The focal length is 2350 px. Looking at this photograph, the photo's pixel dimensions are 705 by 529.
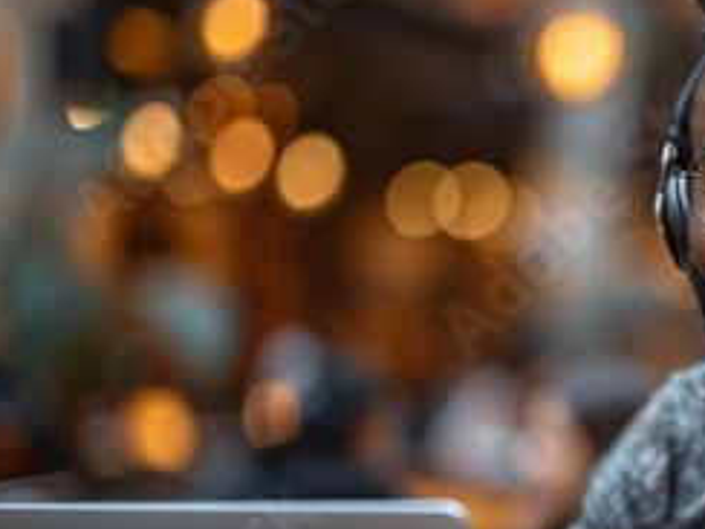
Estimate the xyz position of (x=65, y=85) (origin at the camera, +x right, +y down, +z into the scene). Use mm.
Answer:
(-1288, -802, 10604)

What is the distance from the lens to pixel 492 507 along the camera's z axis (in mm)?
7370

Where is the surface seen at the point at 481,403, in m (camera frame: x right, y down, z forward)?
(0.66, 0.71, 12.02)

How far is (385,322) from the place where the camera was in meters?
17.9

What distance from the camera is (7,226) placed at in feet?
31.8

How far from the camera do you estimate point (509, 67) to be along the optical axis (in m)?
16.0

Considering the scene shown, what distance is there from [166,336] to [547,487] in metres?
6.22

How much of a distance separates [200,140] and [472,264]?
544 centimetres

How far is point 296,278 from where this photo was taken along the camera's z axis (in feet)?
55.4

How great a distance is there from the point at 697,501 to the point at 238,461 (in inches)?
223

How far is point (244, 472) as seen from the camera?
699 centimetres

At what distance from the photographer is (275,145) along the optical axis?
48.9 ft

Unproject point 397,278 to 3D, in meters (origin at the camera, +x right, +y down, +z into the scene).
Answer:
(0.34, 0.11, 17.94)

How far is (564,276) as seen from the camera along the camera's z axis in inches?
533

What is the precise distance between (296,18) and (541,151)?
144 inches

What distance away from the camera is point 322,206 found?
16.7m
